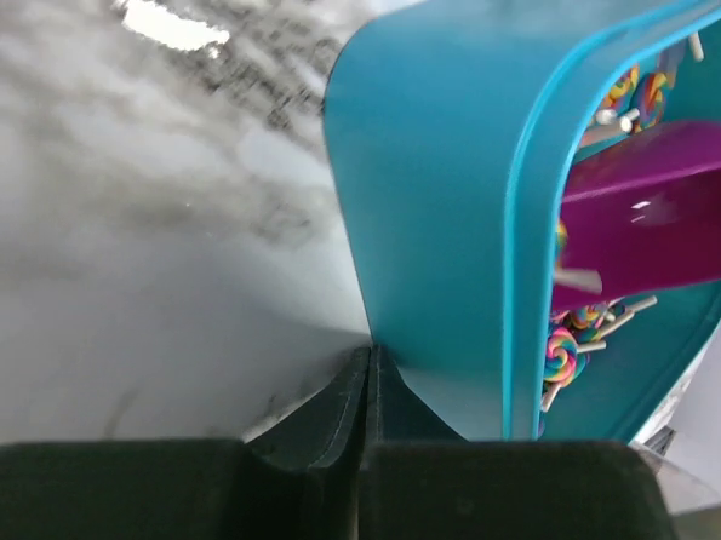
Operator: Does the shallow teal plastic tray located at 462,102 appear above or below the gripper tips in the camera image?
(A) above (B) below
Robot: (A) above
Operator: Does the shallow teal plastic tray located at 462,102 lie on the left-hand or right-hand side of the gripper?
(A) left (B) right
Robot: (B) right
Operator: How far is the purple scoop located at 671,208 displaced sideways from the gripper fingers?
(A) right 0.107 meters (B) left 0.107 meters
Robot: (A) right 0.107 meters
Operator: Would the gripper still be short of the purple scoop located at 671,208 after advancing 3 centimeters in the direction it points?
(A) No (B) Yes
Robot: (B) Yes
